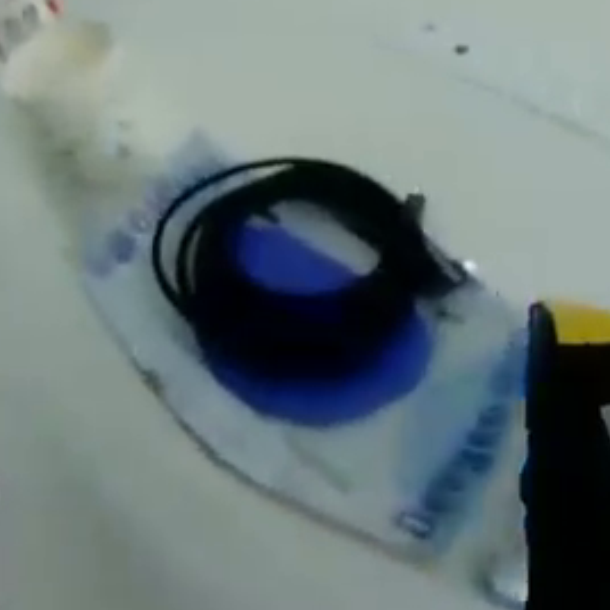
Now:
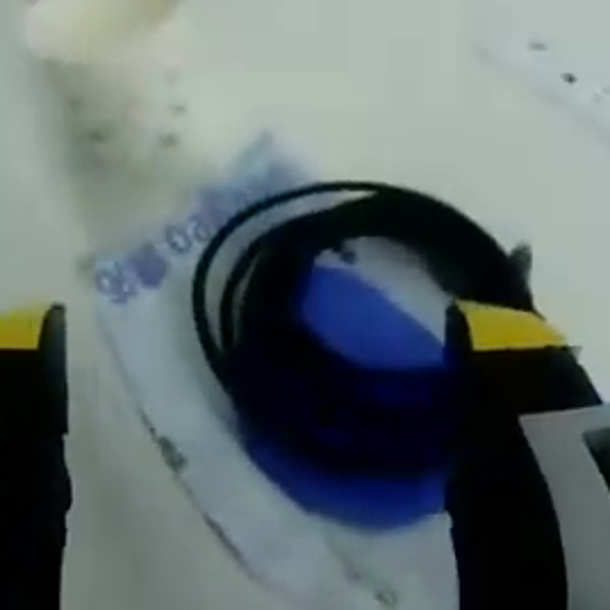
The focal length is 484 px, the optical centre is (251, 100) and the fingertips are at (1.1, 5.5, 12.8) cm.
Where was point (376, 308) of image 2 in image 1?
[297, 253]
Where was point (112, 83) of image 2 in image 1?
[73, 110]
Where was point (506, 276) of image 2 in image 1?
[401, 219]
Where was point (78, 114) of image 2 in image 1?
[51, 138]
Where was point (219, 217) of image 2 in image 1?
[167, 201]
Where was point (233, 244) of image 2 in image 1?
[179, 220]
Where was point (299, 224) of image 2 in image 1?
[230, 198]
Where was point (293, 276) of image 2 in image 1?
[227, 237]
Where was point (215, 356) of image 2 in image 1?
[179, 306]
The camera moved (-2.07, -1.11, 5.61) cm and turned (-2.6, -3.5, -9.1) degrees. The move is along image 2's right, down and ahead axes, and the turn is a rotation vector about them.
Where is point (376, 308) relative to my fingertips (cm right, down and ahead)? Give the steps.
Match in image 1: (297, 253)
Lens distortion: too large to triangulate
Depth ≈ 15.4 cm
Right of the camera ≈ 4.4 cm
Down from the camera ≈ 7.3 cm
From the fingertips = (right, down, depth) - fingertips = (4.4, 7.3, 15.4) - (1.1, 5.5, 12.8) = (3.3, 1.8, 2.6) cm
Between the fingers? no
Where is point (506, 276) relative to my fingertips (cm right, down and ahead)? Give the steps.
Match in image 1: (401, 219)
Lens distortion: too large to triangulate
Depth ≈ 14.3 cm
Right of the camera ≈ 8.8 cm
Down from the camera ≈ 6.1 cm
From the fingertips = (right, down, depth) - fingertips = (8.8, 6.1, 14.3) - (1.1, 5.5, 12.8) = (7.7, 0.6, 1.5) cm
Between the fingers? no
